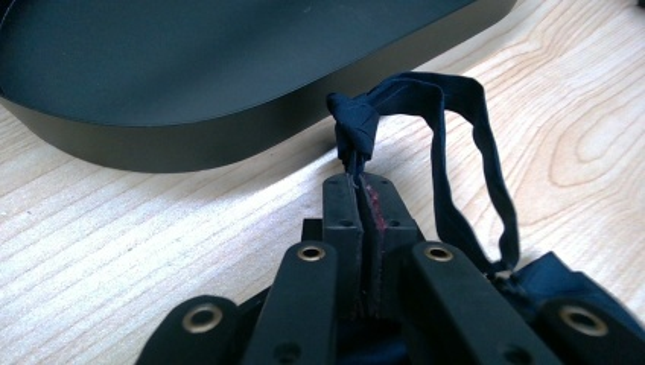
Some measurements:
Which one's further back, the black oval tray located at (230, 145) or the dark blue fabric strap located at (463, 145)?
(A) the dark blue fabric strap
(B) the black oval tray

(A)

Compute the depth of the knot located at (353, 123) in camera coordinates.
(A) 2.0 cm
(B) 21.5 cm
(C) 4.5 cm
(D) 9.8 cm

(D)

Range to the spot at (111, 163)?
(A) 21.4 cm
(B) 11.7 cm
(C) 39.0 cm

(B)

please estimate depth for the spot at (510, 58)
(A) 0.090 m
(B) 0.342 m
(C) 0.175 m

(C)

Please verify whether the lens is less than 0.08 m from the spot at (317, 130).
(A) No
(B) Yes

(A)

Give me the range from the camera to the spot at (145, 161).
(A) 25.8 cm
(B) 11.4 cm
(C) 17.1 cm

(B)

